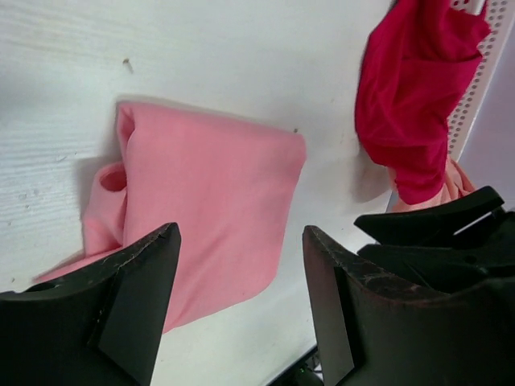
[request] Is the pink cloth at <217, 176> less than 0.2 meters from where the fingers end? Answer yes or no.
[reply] Yes.
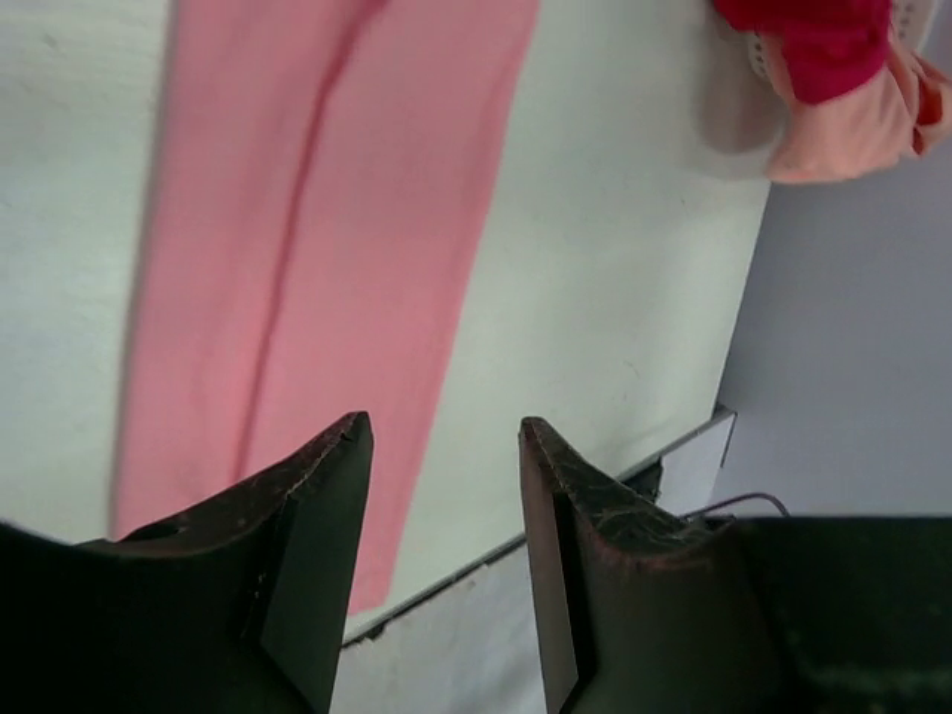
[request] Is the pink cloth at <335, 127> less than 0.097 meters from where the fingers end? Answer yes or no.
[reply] No.
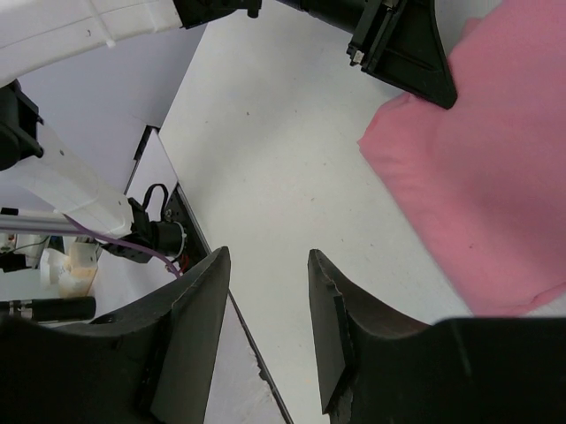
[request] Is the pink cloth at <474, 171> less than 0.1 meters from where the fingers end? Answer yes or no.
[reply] No.
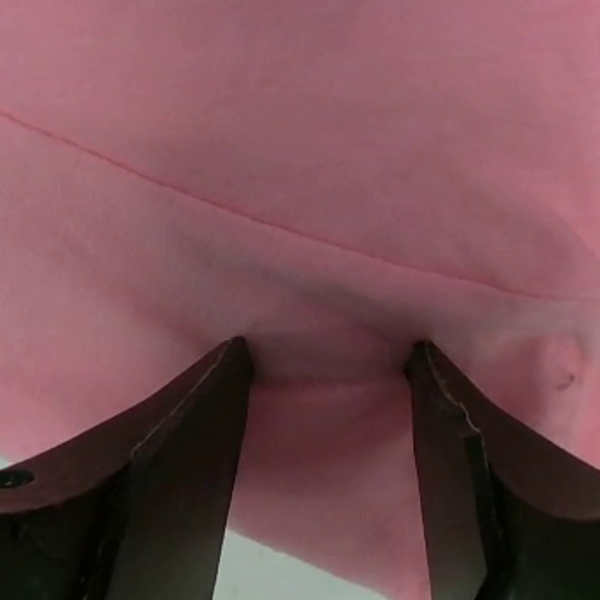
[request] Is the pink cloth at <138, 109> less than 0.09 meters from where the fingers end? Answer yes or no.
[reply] Yes.
